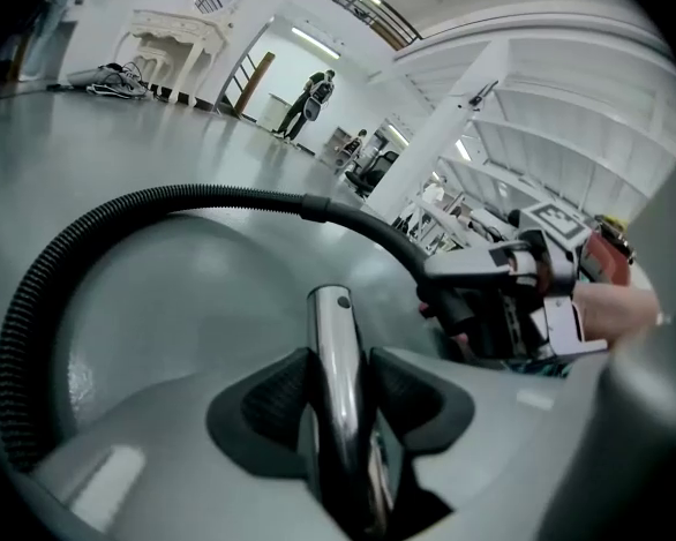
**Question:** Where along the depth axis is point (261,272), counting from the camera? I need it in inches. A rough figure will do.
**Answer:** 9 inches

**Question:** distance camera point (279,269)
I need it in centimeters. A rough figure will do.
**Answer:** 24 centimeters

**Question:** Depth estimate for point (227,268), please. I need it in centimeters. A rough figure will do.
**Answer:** 19 centimeters

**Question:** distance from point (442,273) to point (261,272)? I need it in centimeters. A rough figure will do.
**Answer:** 21 centimeters

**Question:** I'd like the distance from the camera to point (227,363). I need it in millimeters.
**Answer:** 122 millimeters

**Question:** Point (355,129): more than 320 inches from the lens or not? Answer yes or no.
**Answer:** no

